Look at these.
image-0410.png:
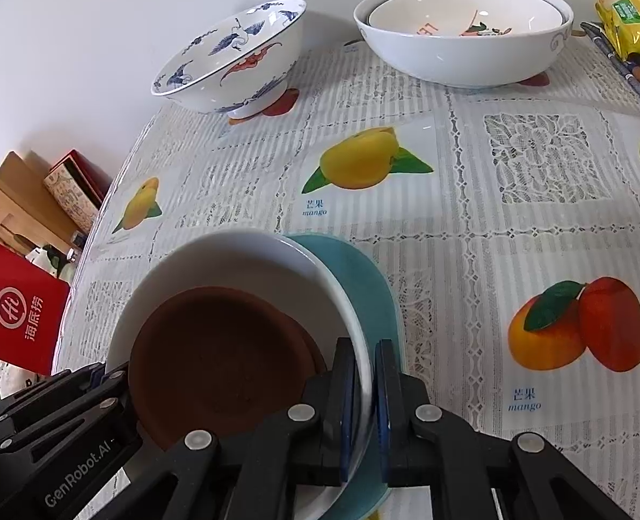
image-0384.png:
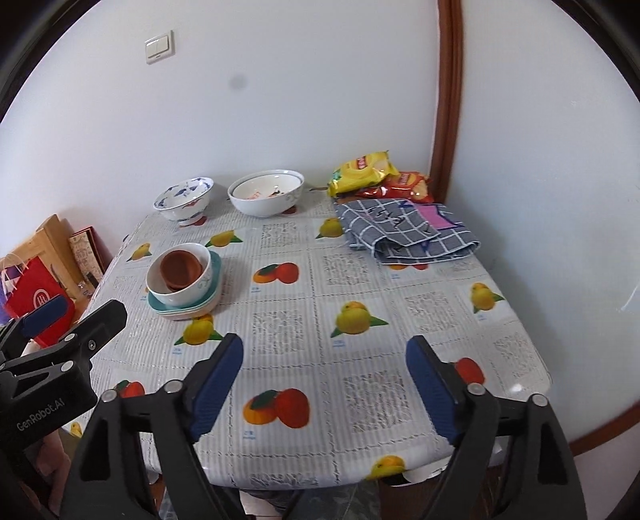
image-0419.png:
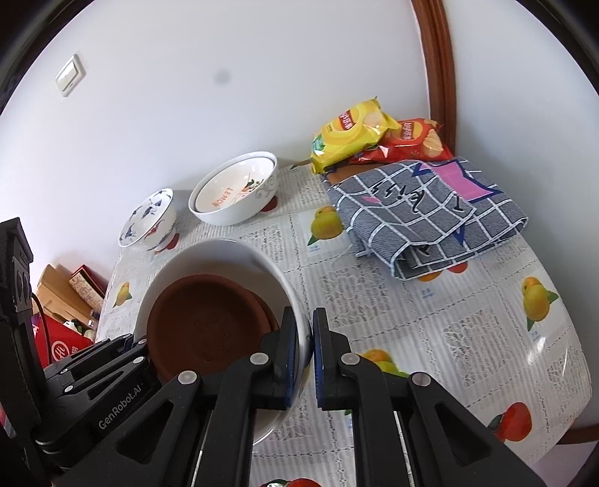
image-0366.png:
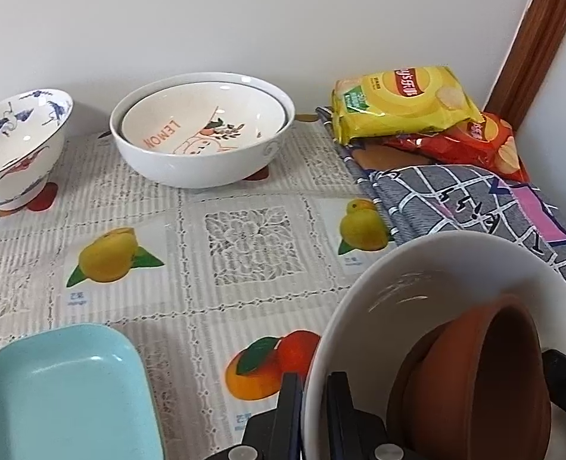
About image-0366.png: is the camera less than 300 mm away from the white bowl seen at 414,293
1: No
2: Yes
2
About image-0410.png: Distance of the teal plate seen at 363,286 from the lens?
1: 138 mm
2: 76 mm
1
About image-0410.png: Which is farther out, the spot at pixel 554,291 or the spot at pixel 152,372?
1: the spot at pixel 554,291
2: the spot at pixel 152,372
1
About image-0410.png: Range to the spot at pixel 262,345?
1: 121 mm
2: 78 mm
1
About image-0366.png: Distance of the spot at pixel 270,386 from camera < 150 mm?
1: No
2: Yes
1
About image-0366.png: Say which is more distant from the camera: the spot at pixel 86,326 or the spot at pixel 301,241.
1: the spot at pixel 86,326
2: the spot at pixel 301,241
2
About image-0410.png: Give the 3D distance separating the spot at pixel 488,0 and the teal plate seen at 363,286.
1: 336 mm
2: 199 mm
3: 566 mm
1
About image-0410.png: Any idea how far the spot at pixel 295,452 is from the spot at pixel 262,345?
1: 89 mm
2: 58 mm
2
